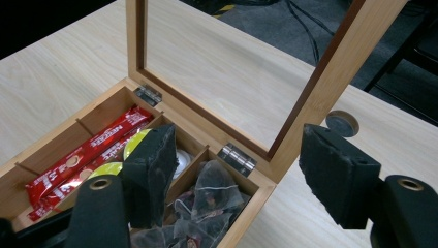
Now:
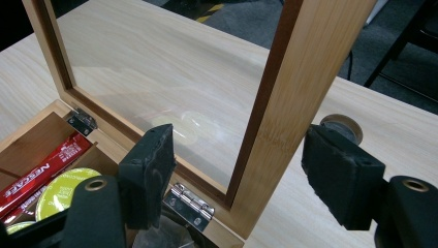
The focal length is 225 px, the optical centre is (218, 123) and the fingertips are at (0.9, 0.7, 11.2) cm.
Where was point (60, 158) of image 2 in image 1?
[129, 122]
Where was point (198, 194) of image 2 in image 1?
[245, 151]
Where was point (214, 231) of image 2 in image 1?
[255, 177]
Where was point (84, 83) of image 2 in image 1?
[150, 66]
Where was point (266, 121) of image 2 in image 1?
[312, 95]
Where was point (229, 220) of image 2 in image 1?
[268, 169]
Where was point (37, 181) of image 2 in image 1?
[115, 137]
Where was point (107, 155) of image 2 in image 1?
[172, 121]
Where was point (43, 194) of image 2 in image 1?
[126, 146]
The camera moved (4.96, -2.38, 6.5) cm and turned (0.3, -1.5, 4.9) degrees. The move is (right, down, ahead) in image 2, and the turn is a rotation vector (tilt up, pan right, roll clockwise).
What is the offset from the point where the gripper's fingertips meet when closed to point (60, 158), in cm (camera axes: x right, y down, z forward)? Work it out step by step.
Match in image 1: (129, 122)
Lens distortion: small
Corrected for the turn = (129, 122) rotated by (-0.3, 1.5, -4.9) degrees = (136, 130)
Parallax in x = 136 - 60 = 76 px
Pixels from centre = 136 - 218 = -82 px
Depth = (focal length * move right - pixels from centre * move ahead) / parallax = (225 * 4.96 - (-82) * 6.5) / 76 = (1116 - (-533)) / 76 = 1649 / 76 = 21.7 cm
Right of the camera ~ -15.4 cm
Down from the camera ~ 3.4 cm
Offset = (right, down, depth) - fingertips = (-15.4, 3.4, 21.7) - (0.9, 0.7, 11.2) = (-16.3, 2.7, 10.5) cm
Between the fingers? no
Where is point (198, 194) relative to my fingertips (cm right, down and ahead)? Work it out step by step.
Match in image 1: (245, 151)
Lens distortion: small
Corrected for the turn = (245, 151) rotated by (-0.3, 1.5, -4.9) degrees = (253, 150)
Parallax in x = 253 - 198 = 55 px
Pixels from centre = 253 - 218 = 35 px
Depth = (focal length * move right - pixels from centre * move ahead) / parallax = (225 * 4.96 - 35 * 6.5) / 55 = (1116 - 227.5) / 55 = 888.5 / 55 = 16.2 cm
Right of the camera = (x - centre x) * depth / focal length = (198 - 218) * 16.2 / 225 = -1.4 cm
Down from the camera = (y - centre y) * depth / focal length = (194 - 123) * 16.2 / 225 = 5.1 cm
Offset = (right, down, depth) - fingertips = (-1.4, 5.1, 16.2) - (0.9, 0.7, 11.2) = (-2.3, 4.4, 5.0) cm
Between the fingers? no
